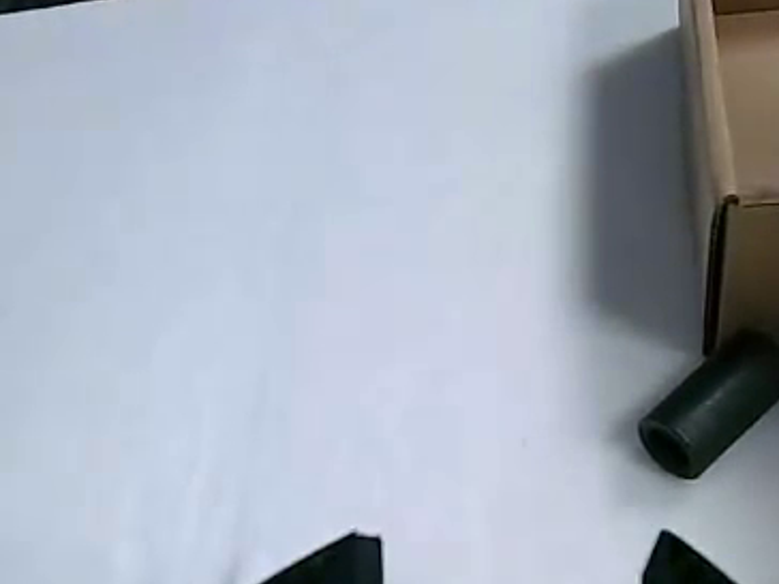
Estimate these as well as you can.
Input: Find the depth of the black sleeve. Answer in a sentence.
Output: The black sleeve appears at a camera distance of 210 mm.
Input: Measure longest side of the black sleeve. Answer in a sentence.
Output: The estimate for the length of the black sleeve is 38 mm.
Input: Grasp planning: width of the black sleeve? Answer in a sentence.
Output: Edge to edge, the black sleeve spans 17 mm.
